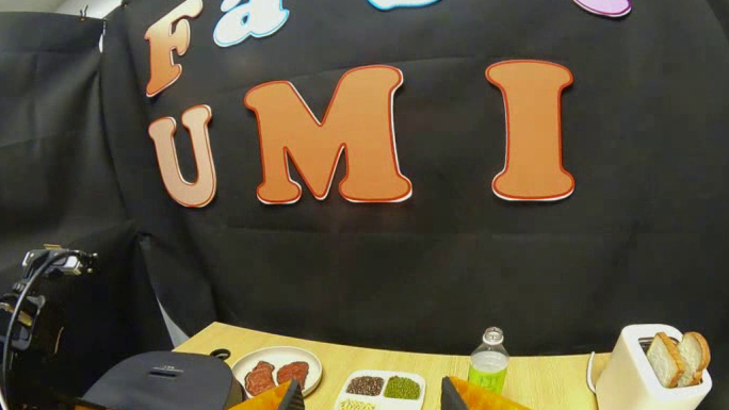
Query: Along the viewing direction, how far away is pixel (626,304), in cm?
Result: 53.3 centimetres.
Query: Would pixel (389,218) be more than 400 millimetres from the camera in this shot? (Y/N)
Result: Y.
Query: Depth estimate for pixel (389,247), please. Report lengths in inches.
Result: 27.2 inches.
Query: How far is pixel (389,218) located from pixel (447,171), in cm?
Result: 15.6 centimetres.
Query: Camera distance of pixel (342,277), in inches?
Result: 29.1 inches.
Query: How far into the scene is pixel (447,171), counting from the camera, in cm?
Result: 62.3 centimetres.
